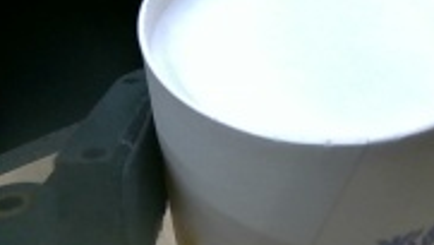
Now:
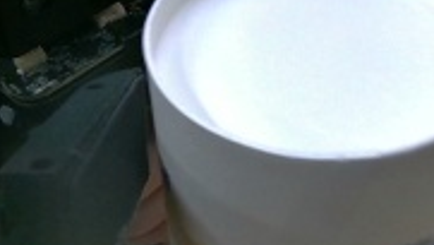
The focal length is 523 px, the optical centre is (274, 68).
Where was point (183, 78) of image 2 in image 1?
moved
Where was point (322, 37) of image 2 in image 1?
moved
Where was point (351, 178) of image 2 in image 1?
on the gripper
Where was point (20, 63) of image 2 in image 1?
out of view
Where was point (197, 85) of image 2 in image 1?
moved
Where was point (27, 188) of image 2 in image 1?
on the gripper
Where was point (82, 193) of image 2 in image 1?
on the gripper
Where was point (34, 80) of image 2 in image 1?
out of view
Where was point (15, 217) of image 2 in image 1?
on the gripper
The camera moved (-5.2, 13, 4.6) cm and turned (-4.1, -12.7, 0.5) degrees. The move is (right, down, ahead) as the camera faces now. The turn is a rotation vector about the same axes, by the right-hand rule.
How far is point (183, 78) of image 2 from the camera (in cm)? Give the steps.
In image 1: it moved, so can't triangulate
Depth by eye ≈ 7.8 cm
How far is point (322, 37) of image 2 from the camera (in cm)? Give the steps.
In image 1: it moved, so can't triangulate
Depth by eye ≈ 8.3 cm
